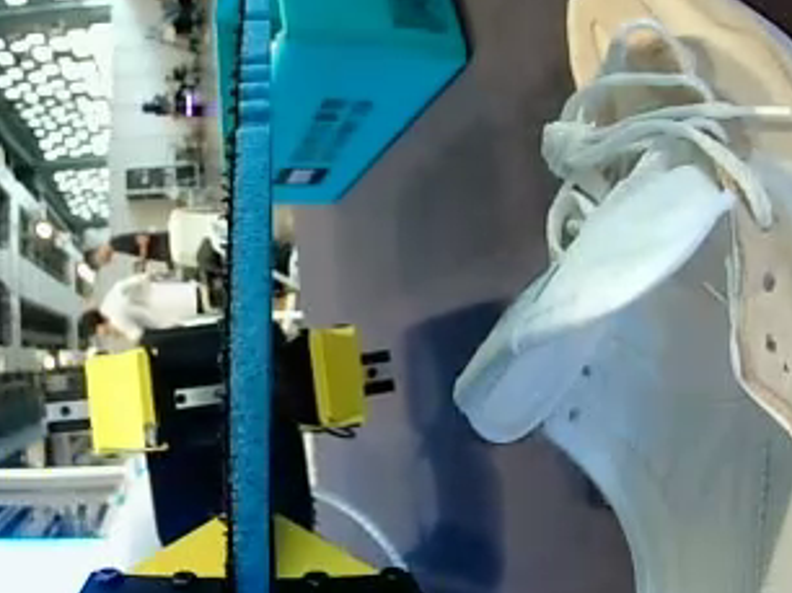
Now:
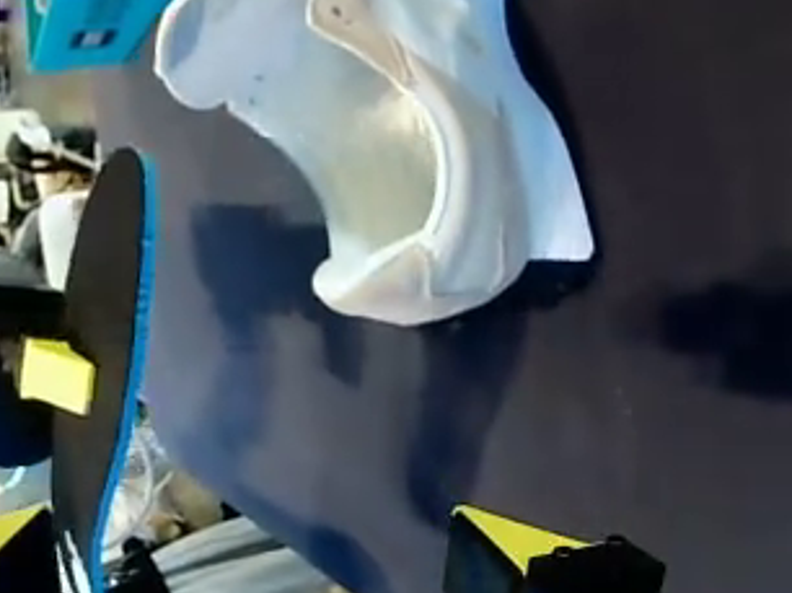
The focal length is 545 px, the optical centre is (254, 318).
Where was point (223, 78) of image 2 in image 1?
[547, 380]
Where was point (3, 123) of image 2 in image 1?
[196, 225]
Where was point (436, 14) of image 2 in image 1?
out of view
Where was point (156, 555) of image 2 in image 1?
out of view
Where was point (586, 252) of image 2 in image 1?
out of view
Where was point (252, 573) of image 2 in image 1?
out of view
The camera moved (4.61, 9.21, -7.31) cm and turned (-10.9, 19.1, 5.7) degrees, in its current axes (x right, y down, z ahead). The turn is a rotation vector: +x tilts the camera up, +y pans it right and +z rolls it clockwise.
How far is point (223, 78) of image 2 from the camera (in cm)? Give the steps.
Same point in image 1: (547, 380)
Lens distortion: too large to triangulate
Estimated depth ≈ 22.8 cm
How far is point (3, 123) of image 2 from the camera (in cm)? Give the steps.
Same point in image 1: (196, 225)
Lens distortion: too large to triangulate
Estimated depth ≈ 245.8 cm
